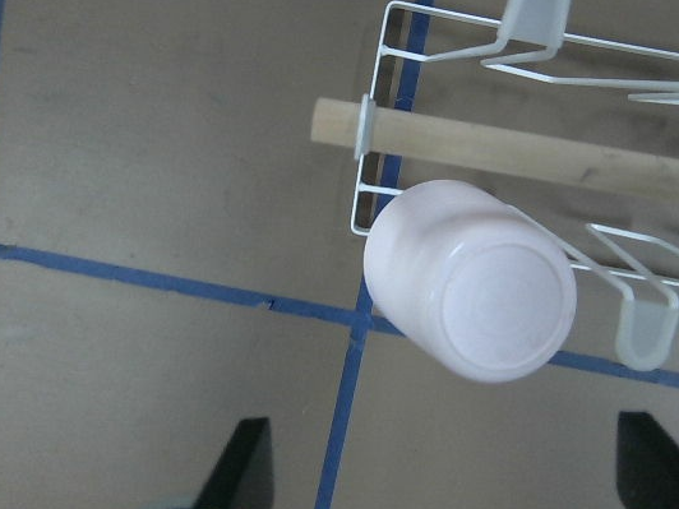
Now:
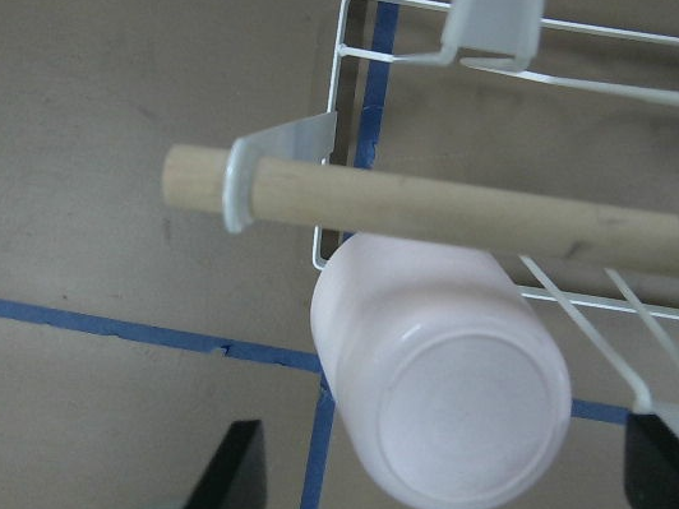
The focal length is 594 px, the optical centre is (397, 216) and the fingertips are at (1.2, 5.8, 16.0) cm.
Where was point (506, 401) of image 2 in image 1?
[531, 294]
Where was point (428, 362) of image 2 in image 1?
[477, 264]
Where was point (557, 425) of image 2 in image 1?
[566, 314]
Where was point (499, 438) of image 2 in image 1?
[526, 322]
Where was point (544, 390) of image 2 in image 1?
[558, 288]
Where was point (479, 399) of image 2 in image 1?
[512, 293]
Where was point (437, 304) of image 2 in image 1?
[483, 223]
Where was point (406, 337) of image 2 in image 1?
[462, 245]
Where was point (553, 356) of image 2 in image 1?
[564, 265]
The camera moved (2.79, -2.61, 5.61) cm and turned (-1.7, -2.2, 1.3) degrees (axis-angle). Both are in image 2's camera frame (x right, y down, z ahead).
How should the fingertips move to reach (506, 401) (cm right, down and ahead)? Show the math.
Match in image 1: (531, 294)
Lens distortion: small
Corrected for the turn = (531, 294) rotated by (1.7, 2.2, -1.3) degrees = (556, 273)
Shift in y = 273 − 401 = -128 px
Pixels from centre = 273 − 216 = 57 px
Depth = (focal length × move down − pixels from centre × move ahead) / shift = (594 × (-2.61) − 57 × 5.61) / (-128) = (-1550.34 − 319.77) / (-128) = -1870.11 / (-128) = 14.6 cm
Right of the camera = (x − centre x) × depth / focal length = (506 − 397) × 14.6 / 594 = 2.7 cm
Down from the camera = (y − centre y) × depth / focal length = (401 − 216) × 14.6 / 594 = 4.5 cm
Offset = (right, down, depth) − fingertips = (2.7, 4.5, 14.6) − (1.2, 5.8, 16.0) = (1.5, -1.3, -1.4) cm
Between the fingers? maybe
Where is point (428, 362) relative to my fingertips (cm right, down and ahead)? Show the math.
Match in image 1: (477, 264)
Lens distortion: small
Corrected for the turn = (477, 264) rotated by (1.7, 2.2, -1.3) degrees = (501, 244)
Shift in y = 244 − 362 = -118 px
Pixels from centre = 244 − 216 = 28 px
Depth = (focal length × move down − pixels from centre × move ahead) / shift = (594 × (-2.61) − 28 × 5.61) / (-118) = (-1550.34 − 157.08) / (-118) = -1707.42 / (-118) = 14.5 cm
Right of the camera = (x − centre x) × depth / focal length = (428 − 397) × 14.5 / 594 = 0.8 cm
Down from the camera = (y − centre y) × depth / focal length = (362 − 216) × 14.5 / 594 = 3.6 cm
Offset = (right, down, depth) − fingertips = (0.8, 3.6, 14.5) − (1.2, 5.8, 16.0) = (-0.4, -2.2, -1.5) cm
Between the fingers? no
